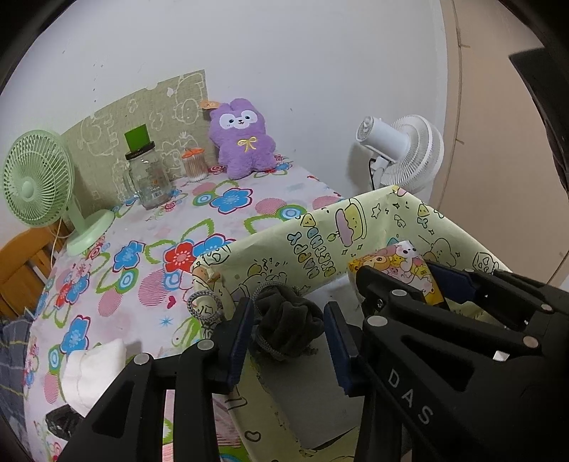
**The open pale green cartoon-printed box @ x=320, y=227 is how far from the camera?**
168 mm

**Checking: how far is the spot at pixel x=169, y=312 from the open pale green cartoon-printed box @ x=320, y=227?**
195 mm

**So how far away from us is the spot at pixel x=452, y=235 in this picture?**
138 mm

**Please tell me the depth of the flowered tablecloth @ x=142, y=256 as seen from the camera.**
301 mm

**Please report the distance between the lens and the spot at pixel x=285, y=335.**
145 mm

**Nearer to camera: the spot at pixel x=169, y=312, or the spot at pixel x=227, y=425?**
The spot at pixel x=227, y=425

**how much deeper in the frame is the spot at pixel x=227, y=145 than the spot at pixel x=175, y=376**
373 mm

